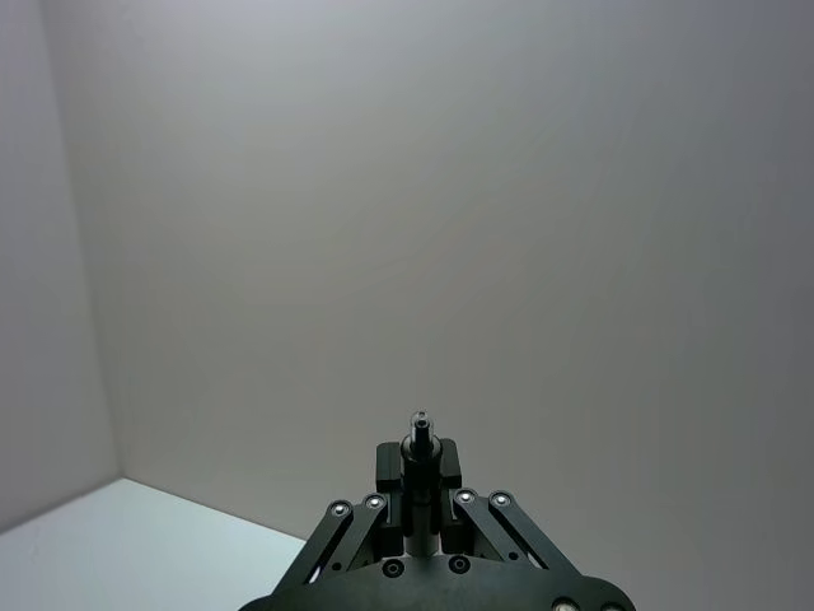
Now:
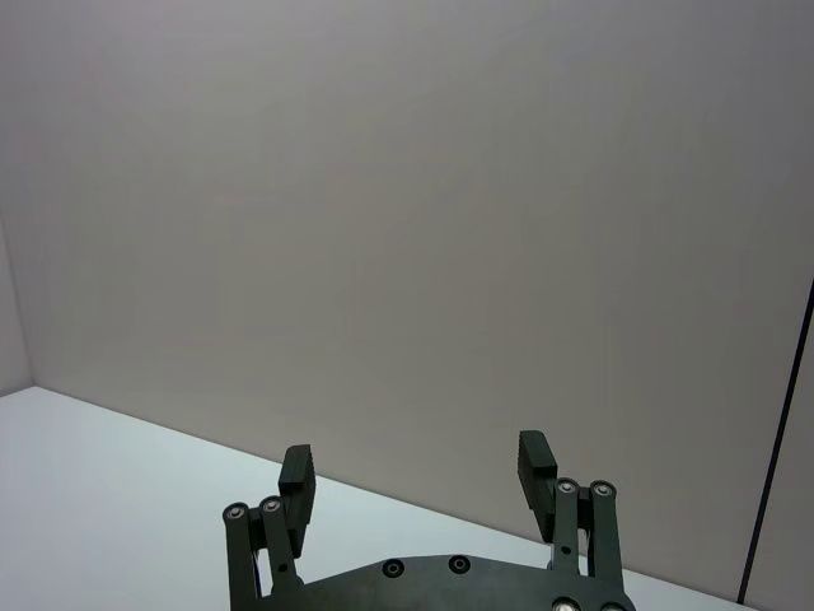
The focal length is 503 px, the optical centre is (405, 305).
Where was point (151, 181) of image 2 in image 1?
[216, 292]
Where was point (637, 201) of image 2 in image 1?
[670, 301]
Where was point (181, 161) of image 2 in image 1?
[241, 274]
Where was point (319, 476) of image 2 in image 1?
hidden
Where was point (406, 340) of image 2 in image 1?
[456, 435]
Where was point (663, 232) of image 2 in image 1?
[699, 329]
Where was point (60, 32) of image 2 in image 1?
[138, 170]
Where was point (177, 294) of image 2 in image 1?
[241, 393]
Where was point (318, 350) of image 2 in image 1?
[373, 445]
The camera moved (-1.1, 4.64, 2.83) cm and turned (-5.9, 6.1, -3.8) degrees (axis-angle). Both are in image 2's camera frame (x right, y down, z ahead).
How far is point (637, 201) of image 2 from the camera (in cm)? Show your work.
In image 1: (670, 301)
Lens distortion: small
Without the rotation = (670, 301) rotated by (5.9, -6.1, 3.8) degrees = (607, 266)
Shift in y = 266 - 201 = 65 px
Pixels from centre = 266 - 305 = -39 px
Depth = (focal length × move down - pixels from centre × move ahead) / shift = (503 × 4.64 - (-39) × 2.83) / 65 = (2333.92 - (-110.37)) / 65 = 2444.29 / 65 = 37.6 cm
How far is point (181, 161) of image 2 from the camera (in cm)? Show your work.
In image 1: (241, 274)
Lens distortion: small
Without the rotation = (241, 274) rotated by (5.9, -6.1, 3.8) degrees = (181, 206)
Shift in y = 206 - 161 = 45 px
Pixels from centre = 206 - 305 = -99 px
Depth = (focal length × move down - pixels from centre × move ahead) / shift = (503 × 4.64 - (-99) × 2.83) / 45 = (2333.92 - (-280.17)) / 45 = 2614.09 / 45 = 58.1 cm
